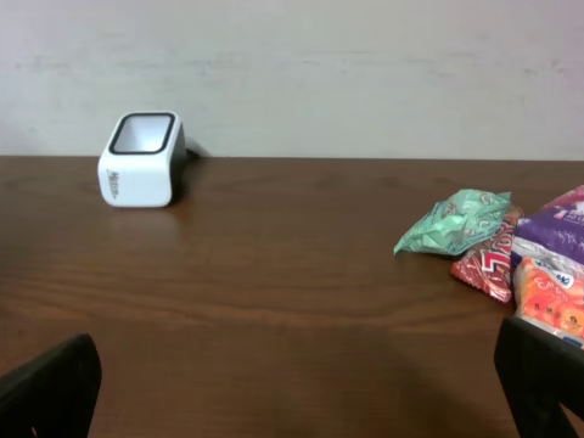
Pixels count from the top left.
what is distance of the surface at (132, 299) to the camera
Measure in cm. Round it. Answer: Estimated at 35 centimeters.
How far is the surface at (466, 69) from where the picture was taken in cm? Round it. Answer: Estimated at 54 centimeters.
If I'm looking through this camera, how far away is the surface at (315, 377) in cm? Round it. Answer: The surface at (315, 377) sits about 28 centimeters away.
